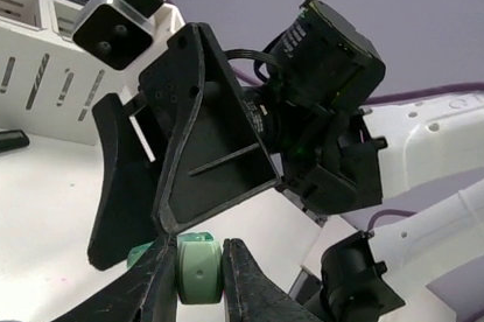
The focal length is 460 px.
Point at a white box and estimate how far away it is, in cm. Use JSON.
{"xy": [12, 67], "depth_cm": 47.2}
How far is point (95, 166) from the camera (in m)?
0.565
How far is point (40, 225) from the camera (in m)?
0.462
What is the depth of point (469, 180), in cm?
67.5
